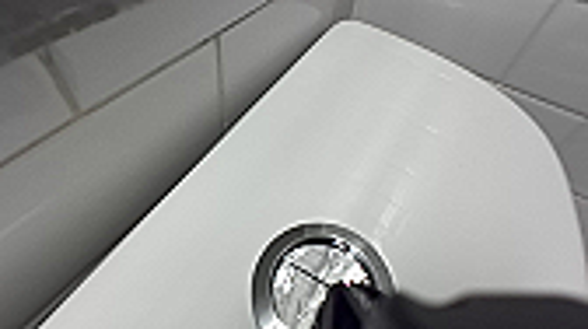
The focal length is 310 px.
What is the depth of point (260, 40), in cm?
21.1
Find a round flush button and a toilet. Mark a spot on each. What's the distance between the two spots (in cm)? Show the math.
Round flush button: at (320, 257), depth: about 14.8 cm
Toilet: at (383, 159), depth: about 19.1 cm
Difference in the image plane: about 6.4 cm
Depth difference = 19.1 - 14.8 = 4.3 cm
Total distance = sqrt(difference in the image plane^2 + depth difference^2) = sqrt(6.4^2 + 4.3^2) = 7.7 cm
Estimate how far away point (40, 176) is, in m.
0.122
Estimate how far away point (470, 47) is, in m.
0.296
